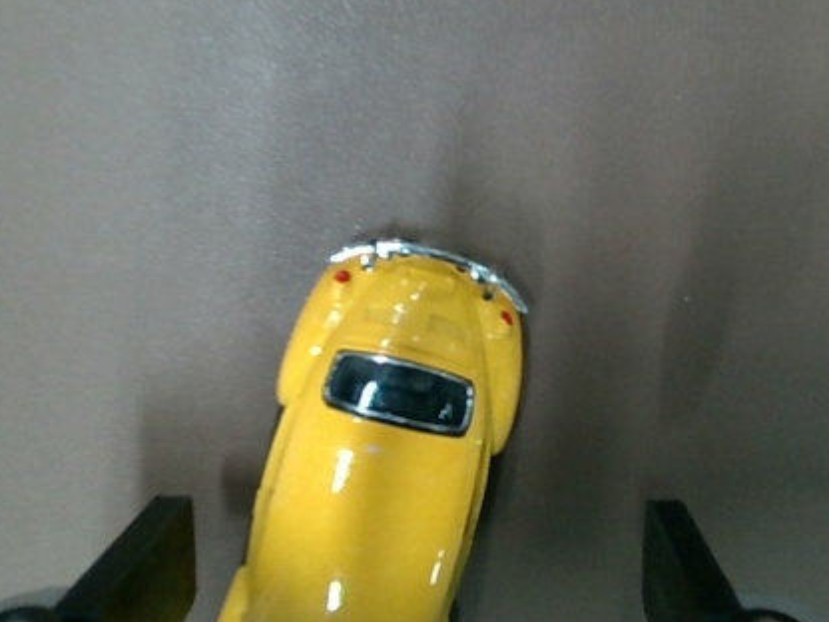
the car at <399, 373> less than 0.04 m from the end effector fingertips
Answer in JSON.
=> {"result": false}
